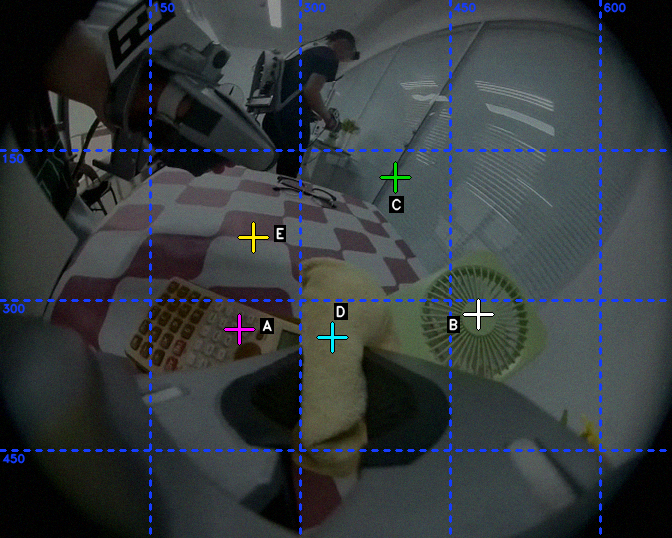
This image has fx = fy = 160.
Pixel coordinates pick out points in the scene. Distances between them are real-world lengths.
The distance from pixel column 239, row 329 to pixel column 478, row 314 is 8.1 inches.
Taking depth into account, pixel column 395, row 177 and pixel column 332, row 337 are 45.9 inches apart.
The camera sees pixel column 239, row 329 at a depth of 3.9 inches.
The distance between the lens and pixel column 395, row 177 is 37.9 inches.
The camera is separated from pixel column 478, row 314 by 4.7 inches.
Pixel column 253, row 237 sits 7.3 inches from the camera.
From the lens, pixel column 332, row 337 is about 3.4 inches away.
